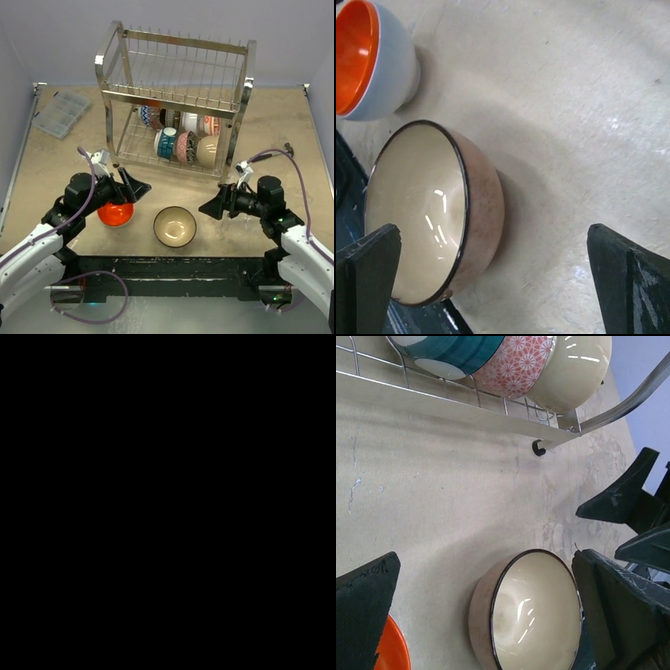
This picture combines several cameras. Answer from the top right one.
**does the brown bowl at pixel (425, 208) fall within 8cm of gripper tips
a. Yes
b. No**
b

